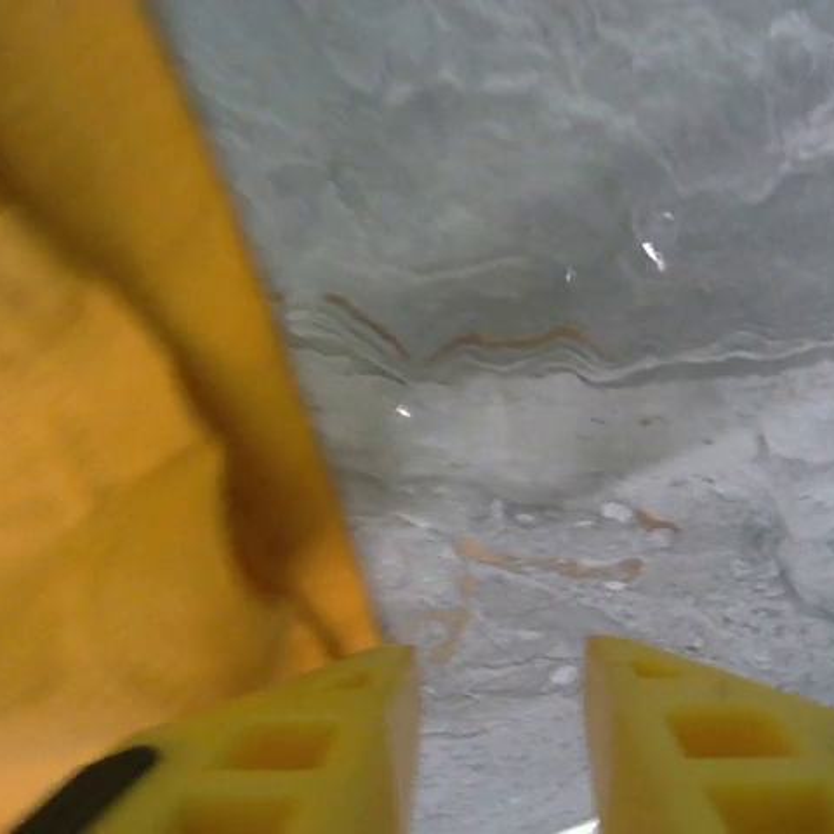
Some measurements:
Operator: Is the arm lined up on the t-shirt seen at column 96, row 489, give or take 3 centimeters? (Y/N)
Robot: N
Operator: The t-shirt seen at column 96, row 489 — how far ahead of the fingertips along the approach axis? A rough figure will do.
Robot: About 1 centimeter along the axis.
